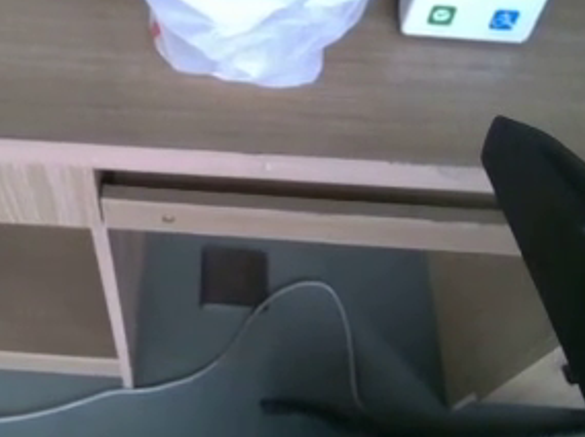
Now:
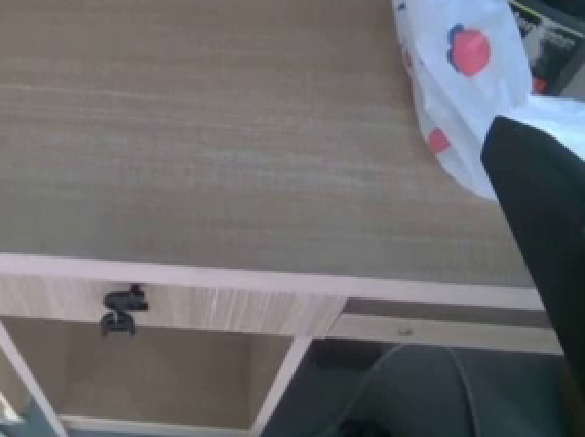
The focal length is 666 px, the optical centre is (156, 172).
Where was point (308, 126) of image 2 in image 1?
[58, 22]
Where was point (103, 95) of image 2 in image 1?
out of view
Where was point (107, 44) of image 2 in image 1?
out of view
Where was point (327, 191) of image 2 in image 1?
[60, 74]
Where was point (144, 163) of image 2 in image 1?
out of view
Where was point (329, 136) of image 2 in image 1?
[74, 30]
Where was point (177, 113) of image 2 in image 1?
out of view
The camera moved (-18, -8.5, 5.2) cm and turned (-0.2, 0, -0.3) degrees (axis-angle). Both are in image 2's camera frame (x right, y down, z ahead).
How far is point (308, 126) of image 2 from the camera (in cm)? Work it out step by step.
In image 1: (58, 22)
Lens distortion: small
Without the rotation = (58, 22) rotated by (0.2, 0, 0.3) degrees = (59, 19)
Shift in x = 59 - 308 = -249 px
Pixels from centre = 59 - 156 = -97 px
Depth = (focal length * move right - pixels from centre * move ahead) / shift = (666 * (-18) - (-97) * 5.2) / (-249) = (-11988 - (-504.4)) / (-249) = -11483.6 / (-249) = 46.1 cm
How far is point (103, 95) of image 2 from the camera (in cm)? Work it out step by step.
In image 1: out of view, so can't triangulate
Depth ≈ 47.0 cm
